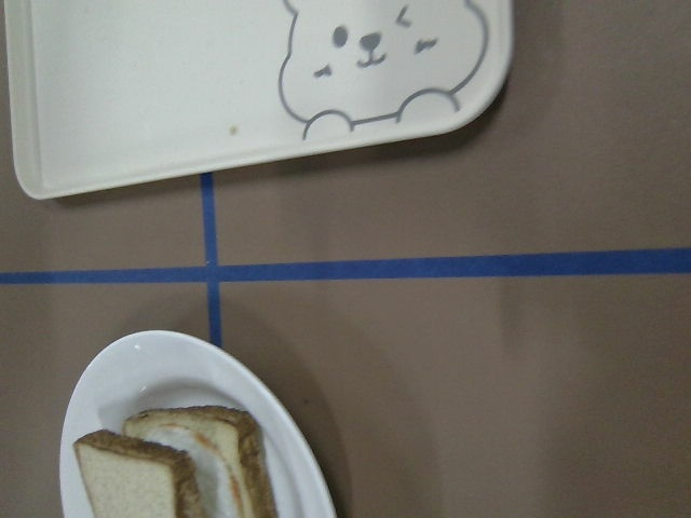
(1) Report the depth value at the plate located at (162, 362). Report lengths in inches.
Solution: about 11.9in
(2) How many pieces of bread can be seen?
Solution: Two pieces of bread can be seen.
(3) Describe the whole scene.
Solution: A pale tray with a cartoon animal drawn on it sits on a brown surface at the top of the view. Blue tape lines cross on the surface, and a white dish holding bread is at the lower left.
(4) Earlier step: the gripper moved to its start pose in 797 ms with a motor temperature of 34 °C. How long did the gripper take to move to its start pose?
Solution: The gripper took 797 ms to move to its start pose.
(5) What is the distance between the bread located at (131, 477) and the plate located at (162, 362), measured point to point? Report lengths in inches.
Solution: about 2.6in
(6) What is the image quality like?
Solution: Dim, slightly soft and grainy.
(7) Is the distance from the camera to the bread located at (131, 477) greater than the distance to the surface at (484, 338)? Return a boolean.
Solution: true
